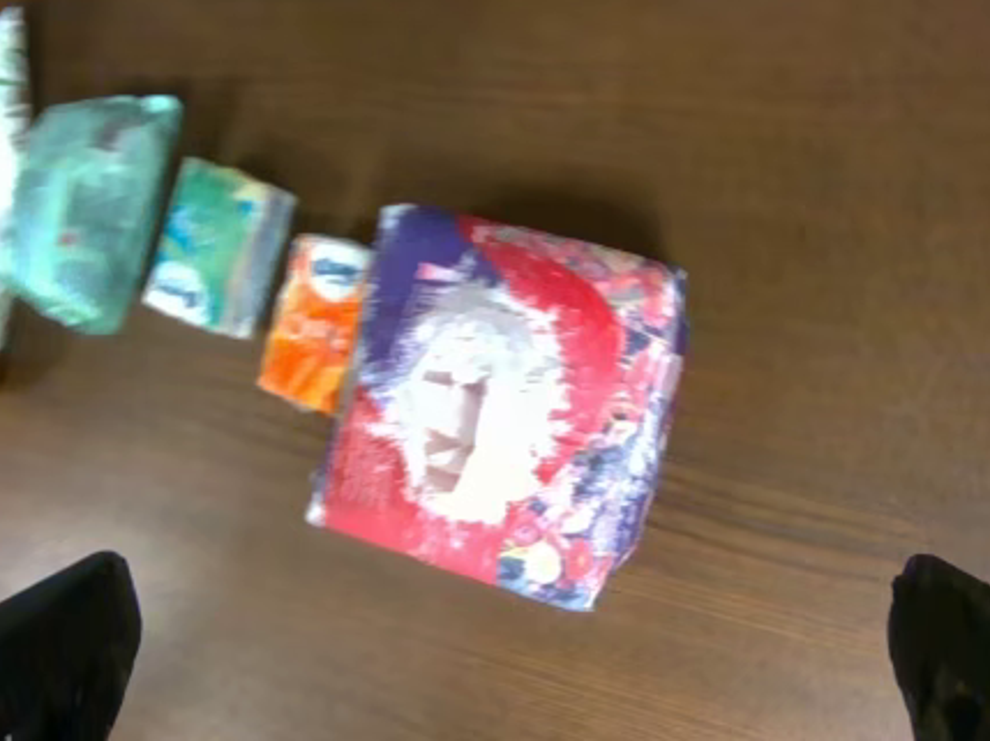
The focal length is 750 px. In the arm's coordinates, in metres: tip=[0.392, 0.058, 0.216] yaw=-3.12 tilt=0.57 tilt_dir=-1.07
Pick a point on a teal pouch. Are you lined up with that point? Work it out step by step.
Teal pouch: pixel (72, 259)
Where the gripper would land: (648, 458)
Error right in the image ≈ -0.269 m
Error up in the image ≈ 0.082 m
Image right, in the arm's axes = (cos(yaw), sin(yaw)) = (cos(-3.12), sin(-3.12)) = (-1.000, -0.022)
Image up, in the arm's axes = (-sin(yaw), cos(yaw)) = (0.022, -1.000)
Move = error right × image right + error up × image up = -0.269 × (-1.000, -0.022) + 0.082 × (0.022, -1.000) = (0.271, -0.076) m
Goal = tip + move = (0.392, 0.058) + (0.271, -0.076) = (0.663, -0.018) m
Length of the move = √(0.271² + (-0.076)²) = 0.281 m
Lined up (within 0.02 m)? 0.281 ≥ 0.02, so no
